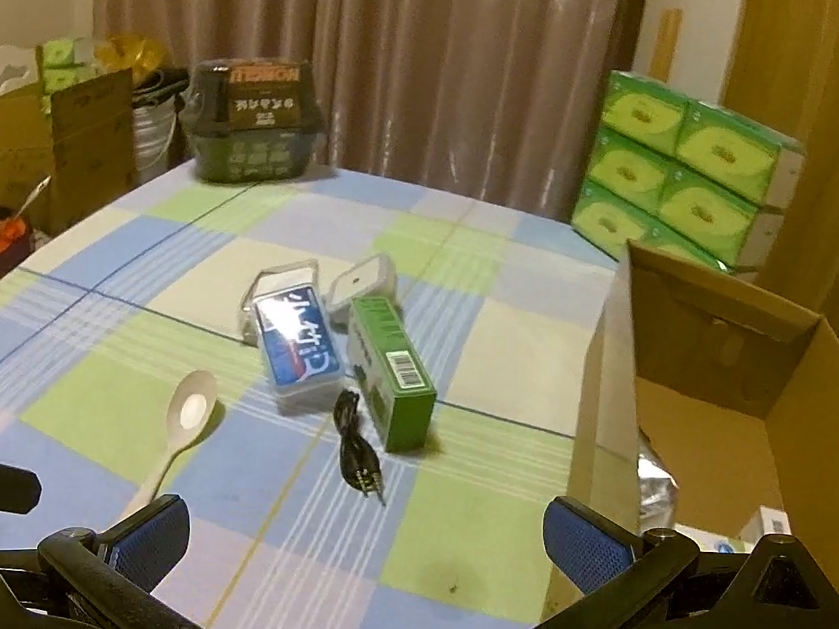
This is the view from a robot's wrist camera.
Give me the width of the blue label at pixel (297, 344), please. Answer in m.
0.048
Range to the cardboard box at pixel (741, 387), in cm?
43.0
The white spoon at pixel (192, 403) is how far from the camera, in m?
0.385
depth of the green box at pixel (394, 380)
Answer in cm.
35.8
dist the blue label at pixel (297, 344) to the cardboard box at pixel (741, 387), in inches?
16.2
